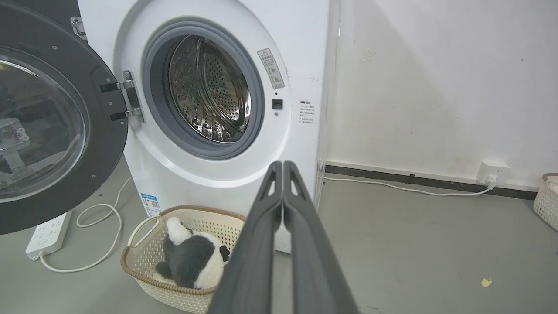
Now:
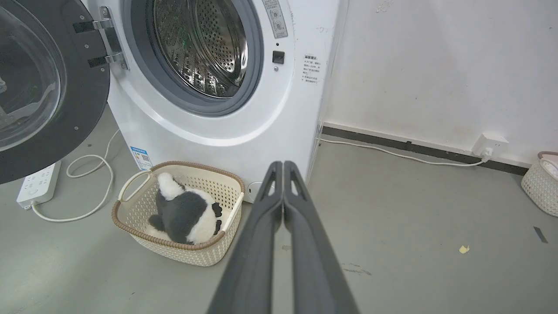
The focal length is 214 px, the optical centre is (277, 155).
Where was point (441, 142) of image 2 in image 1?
[444, 172]
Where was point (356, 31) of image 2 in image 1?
[346, 78]
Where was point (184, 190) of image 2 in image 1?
[191, 234]
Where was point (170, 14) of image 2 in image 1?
[183, 74]
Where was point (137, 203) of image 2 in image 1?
[145, 250]
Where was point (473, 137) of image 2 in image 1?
[474, 165]
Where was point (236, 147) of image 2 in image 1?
[243, 187]
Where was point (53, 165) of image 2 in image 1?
[64, 215]
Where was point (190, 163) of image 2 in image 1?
[198, 207]
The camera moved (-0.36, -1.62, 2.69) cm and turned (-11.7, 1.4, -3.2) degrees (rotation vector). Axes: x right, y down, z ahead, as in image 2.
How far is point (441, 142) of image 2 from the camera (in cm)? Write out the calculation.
Same point in image 1: (444, 172)
Lens distortion: small
With the camera's turn undone = (444, 172) rotated by (11.7, -1.4, 3.2) degrees = (436, 137)
Disparity in x = 436 − 441 = -5 px, too small to triangulate
Depth by eye ≈ 91.4 cm
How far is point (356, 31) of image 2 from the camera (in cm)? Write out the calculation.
Same point in image 1: (346, 78)
Lens distortion: small
With the camera's turn undone = (346, 78) rotated by (11.7, -1.4, 3.2) degrees = (353, 29)
Disparity in x = 353 − 356 = -3 px, too small to triangulate
Depth by eye ≈ 77.6 cm
